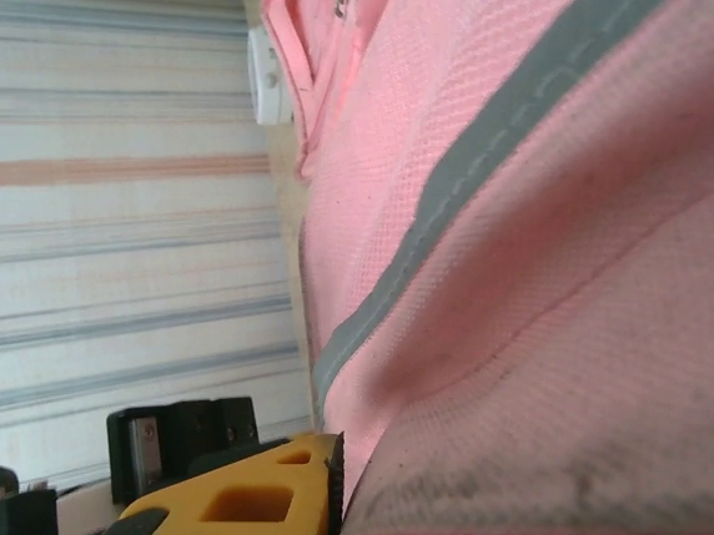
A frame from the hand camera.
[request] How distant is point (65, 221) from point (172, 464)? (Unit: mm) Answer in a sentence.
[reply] The distance separating point (172, 464) and point (65, 221) is roughly 598 mm.
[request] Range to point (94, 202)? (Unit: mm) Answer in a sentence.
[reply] The camera is separated from point (94, 202) by 695 mm.
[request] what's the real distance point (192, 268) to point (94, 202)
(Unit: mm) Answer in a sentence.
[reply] The estimated distance from point (94, 202) to point (192, 268) is 161 mm.
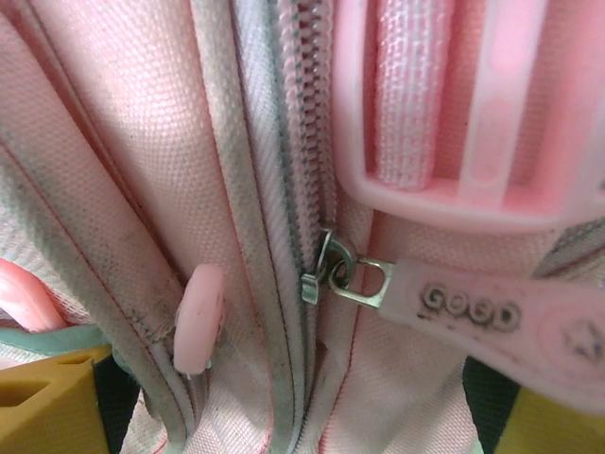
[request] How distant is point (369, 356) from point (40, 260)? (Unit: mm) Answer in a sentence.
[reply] The distance separating point (40, 260) and point (369, 356) is roughly 74 mm.
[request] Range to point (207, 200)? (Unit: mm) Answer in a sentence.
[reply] The camera is separated from point (207, 200) by 70 mm.
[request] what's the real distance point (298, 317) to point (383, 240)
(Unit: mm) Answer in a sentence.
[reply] The estimated distance from point (383, 240) to point (298, 317) is 26 mm.
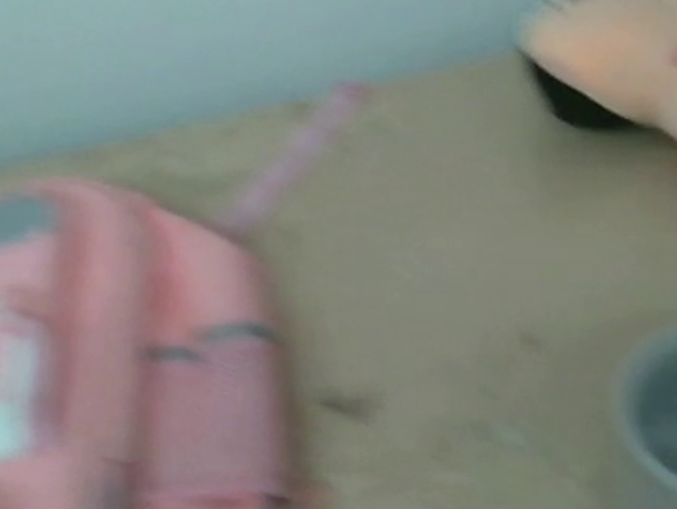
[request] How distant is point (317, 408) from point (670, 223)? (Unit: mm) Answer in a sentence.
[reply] The distance separating point (670, 223) and point (317, 408) is roughly 219 mm.
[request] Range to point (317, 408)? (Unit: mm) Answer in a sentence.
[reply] The camera is separated from point (317, 408) by 380 mm.
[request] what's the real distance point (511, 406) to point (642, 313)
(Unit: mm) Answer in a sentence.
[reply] The estimated distance from point (642, 313) to point (511, 406) is 85 mm.
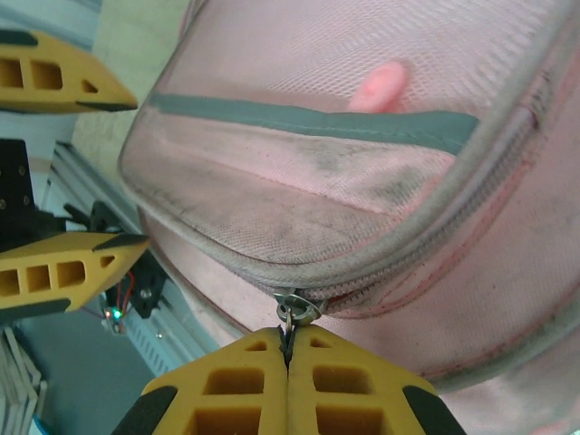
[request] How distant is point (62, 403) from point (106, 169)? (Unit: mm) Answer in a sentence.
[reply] The distance separating point (106, 169) and point (62, 403) is roughly 401 mm.
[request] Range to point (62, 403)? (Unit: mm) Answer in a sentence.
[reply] The camera is separated from point (62, 403) by 587 mm.
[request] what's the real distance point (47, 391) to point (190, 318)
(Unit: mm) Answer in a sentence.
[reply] The estimated distance from point (190, 318) to point (47, 391) is 458 mm.
